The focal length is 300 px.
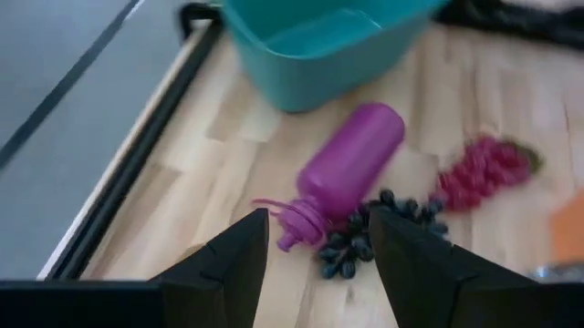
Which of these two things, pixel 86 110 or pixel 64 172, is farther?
pixel 86 110

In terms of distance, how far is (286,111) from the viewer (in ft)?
1.367

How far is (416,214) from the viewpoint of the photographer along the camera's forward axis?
0.323 meters

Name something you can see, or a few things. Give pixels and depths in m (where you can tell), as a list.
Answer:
- purple bottle (351,169): 0.305 m
- teal bin (315,50)

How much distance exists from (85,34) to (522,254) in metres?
2.246

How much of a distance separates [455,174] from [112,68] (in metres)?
1.808

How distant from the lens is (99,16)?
181.4 cm

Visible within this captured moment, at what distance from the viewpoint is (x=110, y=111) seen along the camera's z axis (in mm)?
1469

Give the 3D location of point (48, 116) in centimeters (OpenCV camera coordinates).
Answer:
(-122.6, -25.2, 145.7)

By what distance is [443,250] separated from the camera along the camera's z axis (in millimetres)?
71

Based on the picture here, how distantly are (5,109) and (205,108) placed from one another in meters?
1.716

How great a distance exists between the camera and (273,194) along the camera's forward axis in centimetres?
35.8

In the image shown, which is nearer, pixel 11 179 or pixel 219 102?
pixel 219 102

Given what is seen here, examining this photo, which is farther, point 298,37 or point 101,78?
point 101,78

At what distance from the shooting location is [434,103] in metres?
0.435

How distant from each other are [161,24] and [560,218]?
2004 mm

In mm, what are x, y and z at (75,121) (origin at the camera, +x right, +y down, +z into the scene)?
(-1075, -221, 1433)

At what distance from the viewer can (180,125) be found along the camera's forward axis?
399 millimetres
